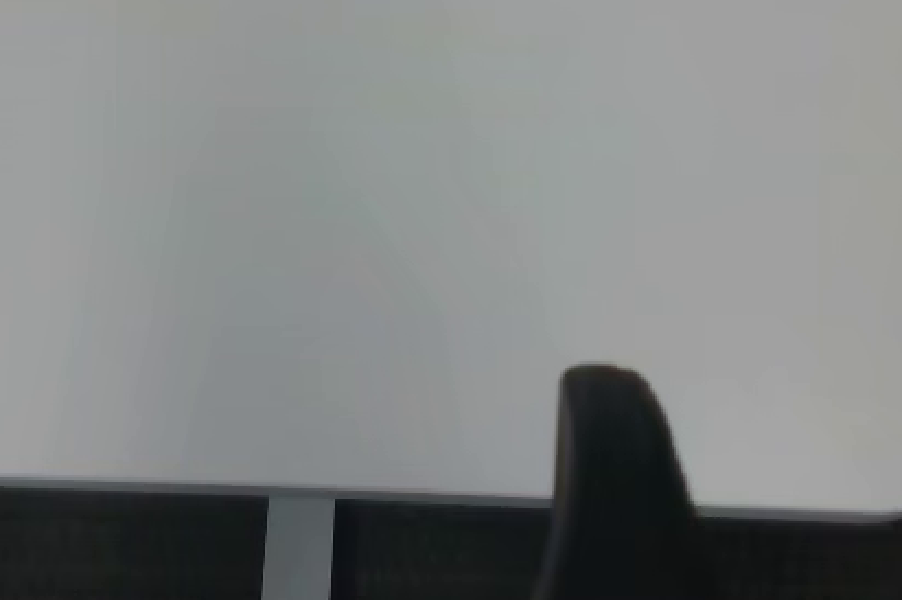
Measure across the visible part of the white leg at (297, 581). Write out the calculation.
True size ≈ 6.6 cm
Edges: (264, 579), (330, 584)
Size in the image = sqrt((330 - 264)^2 + (584 - 579)^2) = 66 px
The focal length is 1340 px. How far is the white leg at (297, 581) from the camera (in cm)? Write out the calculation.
Depth = focal length * true size / size in the image = 1340 * 6.6 / 66 = 134.0 cm
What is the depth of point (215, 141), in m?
0.526
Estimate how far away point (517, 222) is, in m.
0.503
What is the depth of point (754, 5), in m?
0.538
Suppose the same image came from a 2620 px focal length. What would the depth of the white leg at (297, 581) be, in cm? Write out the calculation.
Depth = focal length * true size / size in the image = 2620 * 6.6 / 66 = 262.0 cm
